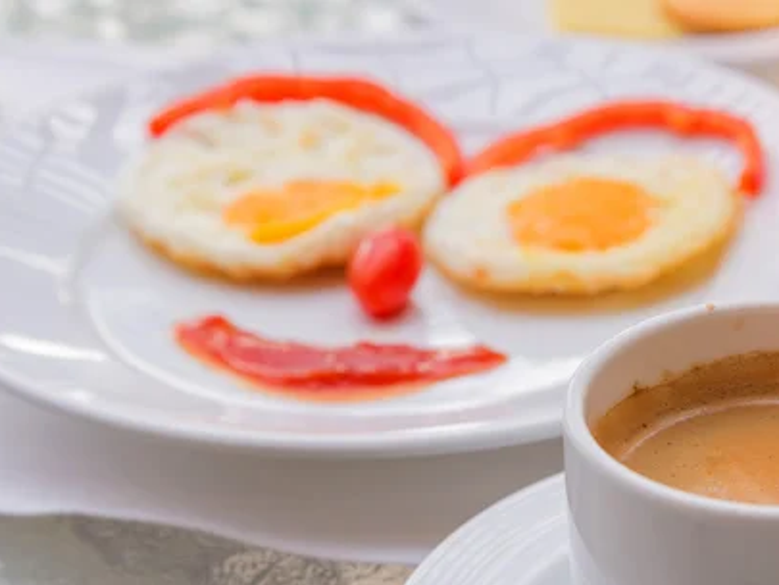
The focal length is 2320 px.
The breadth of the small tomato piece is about 1.8cm.
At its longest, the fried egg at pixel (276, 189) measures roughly 9.5cm.
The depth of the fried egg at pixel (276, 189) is 67.5cm.
